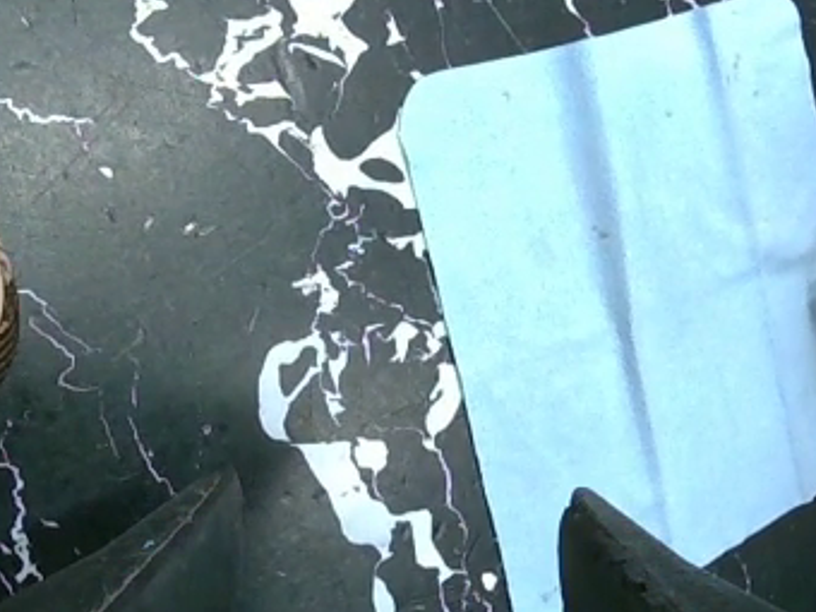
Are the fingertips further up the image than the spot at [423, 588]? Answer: yes
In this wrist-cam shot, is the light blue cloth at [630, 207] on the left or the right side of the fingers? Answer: right
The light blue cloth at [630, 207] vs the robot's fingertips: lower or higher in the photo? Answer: higher
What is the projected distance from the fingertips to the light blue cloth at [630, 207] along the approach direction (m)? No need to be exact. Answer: approx. 0.10 m
